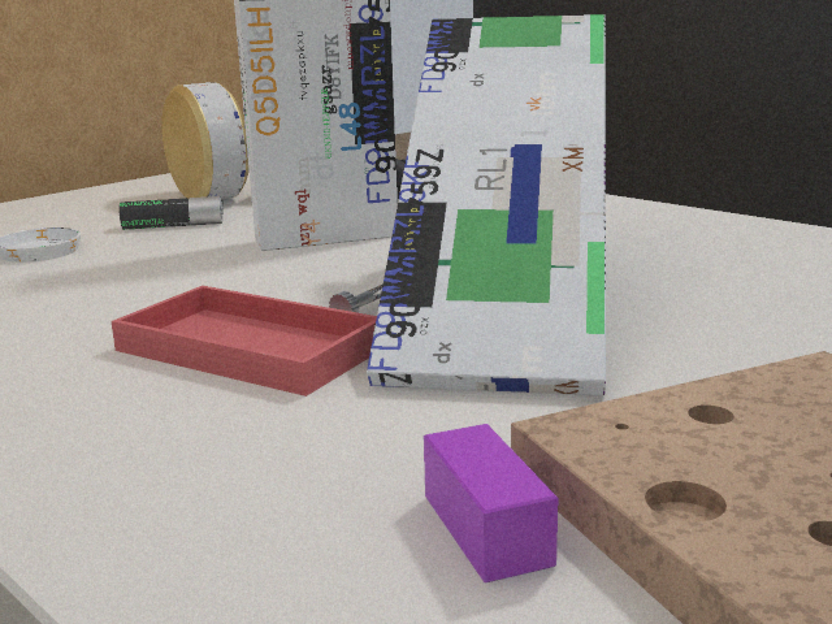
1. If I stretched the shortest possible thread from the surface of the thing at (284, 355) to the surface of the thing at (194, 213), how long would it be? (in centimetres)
17.7
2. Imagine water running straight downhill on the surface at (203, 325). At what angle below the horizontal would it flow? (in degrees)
0
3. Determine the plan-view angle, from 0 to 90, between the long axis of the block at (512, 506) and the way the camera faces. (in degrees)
18
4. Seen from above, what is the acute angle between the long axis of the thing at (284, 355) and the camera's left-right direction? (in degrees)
31
